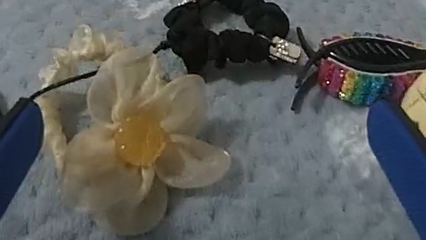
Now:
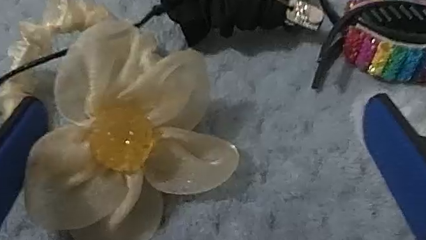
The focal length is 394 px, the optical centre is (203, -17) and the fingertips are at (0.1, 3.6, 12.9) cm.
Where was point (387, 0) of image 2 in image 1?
[356, 38]
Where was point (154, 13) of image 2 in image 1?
[161, 48]
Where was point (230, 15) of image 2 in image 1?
[224, 47]
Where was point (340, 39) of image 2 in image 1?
[315, 71]
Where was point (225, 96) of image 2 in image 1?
[219, 114]
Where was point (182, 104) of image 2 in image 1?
[187, 117]
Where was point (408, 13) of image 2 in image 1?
[373, 48]
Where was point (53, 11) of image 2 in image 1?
[78, 41]
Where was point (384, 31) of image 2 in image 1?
[352, 63]
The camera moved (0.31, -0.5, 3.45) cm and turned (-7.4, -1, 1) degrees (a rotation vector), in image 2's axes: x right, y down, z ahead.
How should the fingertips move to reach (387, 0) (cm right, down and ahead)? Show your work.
Match in image 1: (356, 38)
Lens distortion: too large to triangulate
Estimated depth ≈ 15.1 cm
Right of the camera ≈ 7.6 cm
Down from the camera ≈ 0.7 cm
From the fingertips = (right, down, depth) - fingertips = (7.6, 0.7, 15.1) - (0.1, 3.6, 12.9) = (7.5, -2.9, 2.2) cm
Would the fingertips close on that exact spot? no
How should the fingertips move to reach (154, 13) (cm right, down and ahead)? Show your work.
Match in image 1: (161, 48)
Lens distortion: too large to triangulate
Estimated depth ≈ 16.8 cm
Right of the camera = (x - centre x) · depth / focal length = (154 - 203) · 16.8 / 394 = -2.1 cm
Down from the camera = (y - centre y) · depth / focal length = (13 - (-17)) · 16.8 / 394 = 1.3 cm
From the fingertips = (right, down, depth) - fingertips = (-2.1, 1.3, 16.8) - (0.1, 3.6, 12.9) = (-2.2, -2.3, 3.9) cm
Would the fingertips close on that exact spot? no
